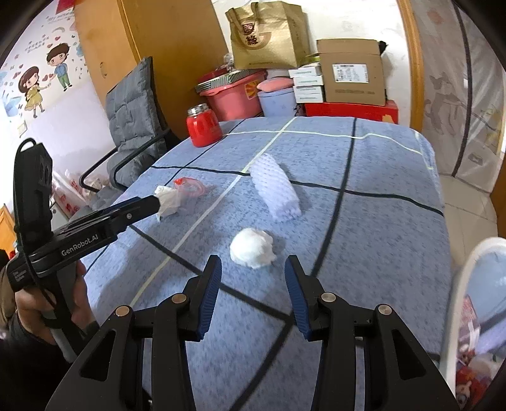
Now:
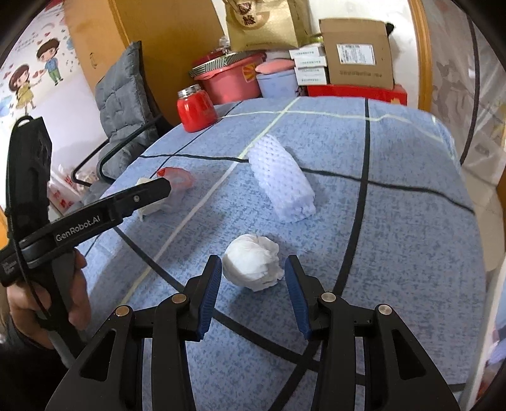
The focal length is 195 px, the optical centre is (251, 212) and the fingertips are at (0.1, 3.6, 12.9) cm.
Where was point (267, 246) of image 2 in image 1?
[263, 236]
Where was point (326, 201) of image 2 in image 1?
[310, 206]
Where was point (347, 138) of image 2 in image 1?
[332, 155]
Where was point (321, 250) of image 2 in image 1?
[303, 241]
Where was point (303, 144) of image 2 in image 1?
[295, 160]
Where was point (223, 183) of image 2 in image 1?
[229, 192]
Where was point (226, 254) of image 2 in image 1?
[232, 244]
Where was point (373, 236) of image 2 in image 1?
[345, 231]
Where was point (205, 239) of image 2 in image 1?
[216, 234]
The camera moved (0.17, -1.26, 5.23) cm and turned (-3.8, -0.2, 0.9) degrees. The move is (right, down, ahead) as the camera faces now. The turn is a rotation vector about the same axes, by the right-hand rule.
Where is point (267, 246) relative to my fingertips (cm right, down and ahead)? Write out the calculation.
Match in image 1: (263, 236)
Lens distortion: small
Without the rotation = (263, 236) rotated by (3.8, 0.2, -0.9) degrees = (264, 223)
Disparity in y = 223 - 246 = -23 px
Pixels from centre = 223 - 212 = 11 px
Depth = (focal length × move down - pixels from centre × move ahead) / disparity = (195 × (-1.26) - 11 × 5.23) / (-23) = (-245.7 - 57.53) / (-23) = -303.23 / (-23) = 13.2 cm
Right of the camera = (x - centre x) × depth / focal length = (267 - 251) × 13.2 / 195 = 1.1 cm
Down from the camera = (y - centre y) × depth / focal length = (246 - 212) × 13.2 / 195 = 2.3 cm
From the fingertips = (right, down, depth) - fingertips = (1.1, 2.3, 13.2) - (0.1, 3.6, 12.9) = (1.0, -1.3, 0.3) cm
Would the fingertips close on that exact spot? maybe
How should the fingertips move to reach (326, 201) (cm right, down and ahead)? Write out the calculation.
Match in image 1: (310, 206)
Lens distortion: too large to triangulate
Depth ≈ 16.3 cm
Right of the camera ≈ 6.6 cm
Down from the camera ≈ -1.0 cm
From the fingertips = (right, down, depth) - fingertips = (6.6, -1.0, 16.3) - (0.1, 3.6, 12.9) = (6.5, -4.6, 3.4) cm
Would the fingertips close on that exact spot? no
